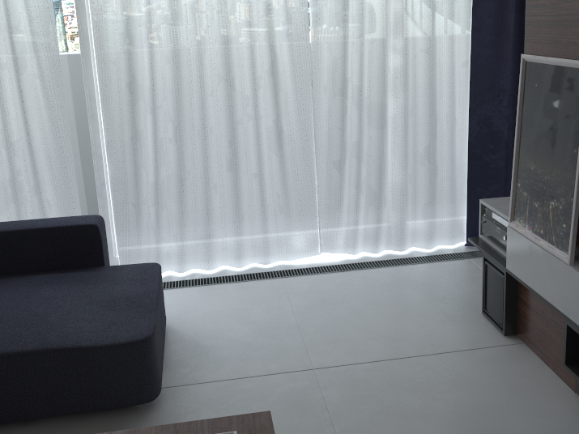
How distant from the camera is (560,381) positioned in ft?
8.84

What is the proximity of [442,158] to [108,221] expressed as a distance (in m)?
1.93

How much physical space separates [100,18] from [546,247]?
2.42 m

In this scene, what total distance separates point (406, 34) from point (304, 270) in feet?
4.66

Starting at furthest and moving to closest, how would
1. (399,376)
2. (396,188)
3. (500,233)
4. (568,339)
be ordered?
(396,188) → (500,233) → (399,376) → (568,339)

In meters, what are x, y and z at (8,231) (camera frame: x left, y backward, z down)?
(1.25, -3.26, 0.06)

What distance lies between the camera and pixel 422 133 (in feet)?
13.2

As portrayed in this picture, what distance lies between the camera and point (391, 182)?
409cm

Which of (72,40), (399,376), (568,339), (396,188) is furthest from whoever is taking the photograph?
(396,188)

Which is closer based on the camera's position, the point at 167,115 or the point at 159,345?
the point at 159,345

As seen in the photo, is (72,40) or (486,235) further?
(72,40)

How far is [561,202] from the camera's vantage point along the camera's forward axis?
2.51m

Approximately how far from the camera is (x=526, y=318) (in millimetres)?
2962

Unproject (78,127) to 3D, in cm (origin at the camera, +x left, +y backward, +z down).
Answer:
(114, -391, -49)

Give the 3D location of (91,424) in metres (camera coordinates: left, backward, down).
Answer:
(0.70, -2.62, 0.74)

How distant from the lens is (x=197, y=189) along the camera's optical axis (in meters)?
3.95

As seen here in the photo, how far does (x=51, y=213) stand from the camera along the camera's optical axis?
3.90 m

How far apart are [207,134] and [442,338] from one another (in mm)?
1650

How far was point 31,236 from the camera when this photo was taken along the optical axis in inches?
129

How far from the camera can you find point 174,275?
403 centimetres

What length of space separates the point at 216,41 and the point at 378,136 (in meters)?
1.02

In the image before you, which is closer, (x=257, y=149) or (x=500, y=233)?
(x=500, y=233)

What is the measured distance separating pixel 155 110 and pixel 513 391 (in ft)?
7.39
